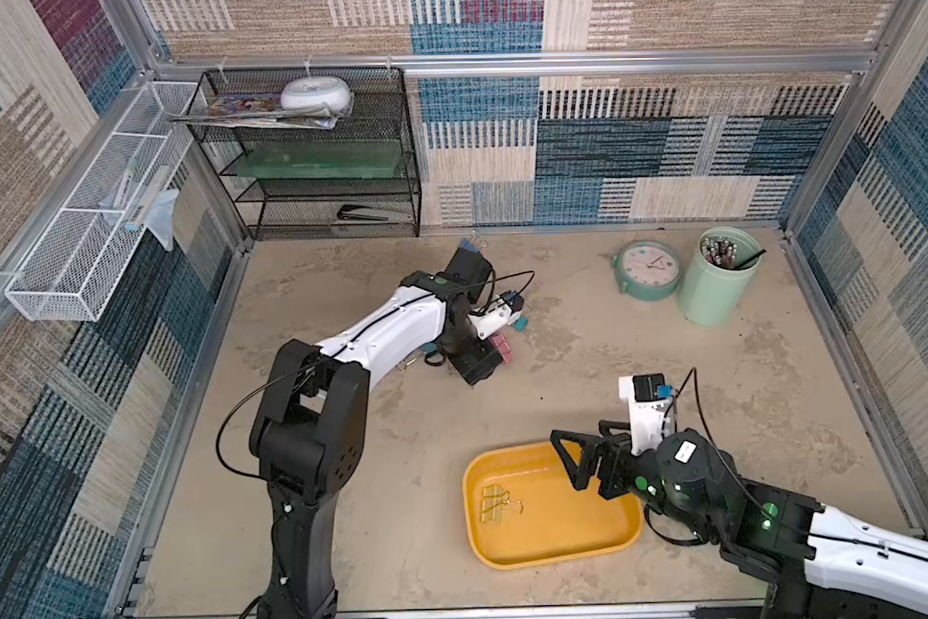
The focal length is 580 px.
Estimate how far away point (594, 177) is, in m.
1.18
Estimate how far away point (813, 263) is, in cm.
120.3
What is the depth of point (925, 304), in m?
0.90
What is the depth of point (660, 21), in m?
0.93
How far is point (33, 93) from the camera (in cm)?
72.1
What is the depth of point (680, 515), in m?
0.61
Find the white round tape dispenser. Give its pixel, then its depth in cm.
(308, 95), 91.0 cm
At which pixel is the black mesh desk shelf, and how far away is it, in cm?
(326, 153), 109.3 cm
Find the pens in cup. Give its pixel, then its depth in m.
(724, 253), 0.951 m
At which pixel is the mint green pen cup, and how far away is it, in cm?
(712, 295), 103.3 cm
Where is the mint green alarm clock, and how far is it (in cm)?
(642, 270), 112.5 cm
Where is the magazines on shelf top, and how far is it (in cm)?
(257, 109), 93.3 cm
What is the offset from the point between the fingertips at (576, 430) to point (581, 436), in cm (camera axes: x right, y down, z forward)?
-0.6, -1.5, -8.8
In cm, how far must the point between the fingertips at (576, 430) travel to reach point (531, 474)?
17.6
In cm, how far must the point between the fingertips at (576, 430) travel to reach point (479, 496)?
21.3
